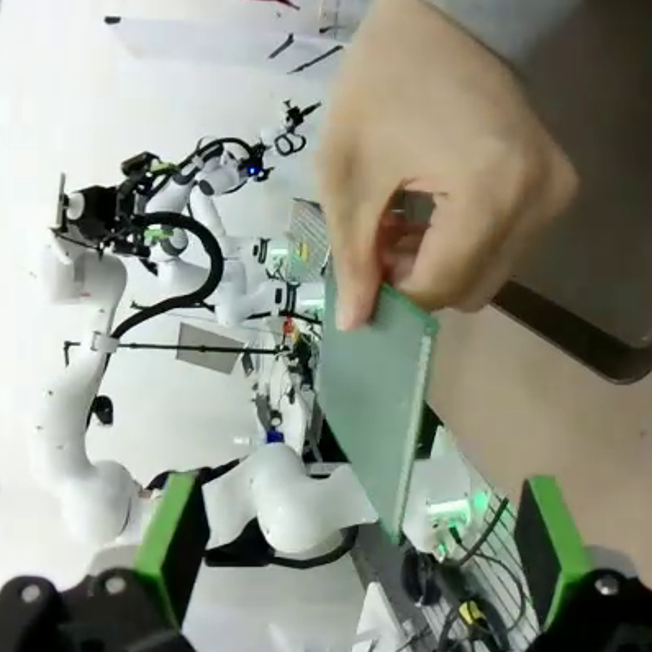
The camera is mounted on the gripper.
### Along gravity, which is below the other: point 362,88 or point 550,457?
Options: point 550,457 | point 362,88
point 550,457

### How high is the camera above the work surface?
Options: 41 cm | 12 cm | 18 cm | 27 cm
41 cm

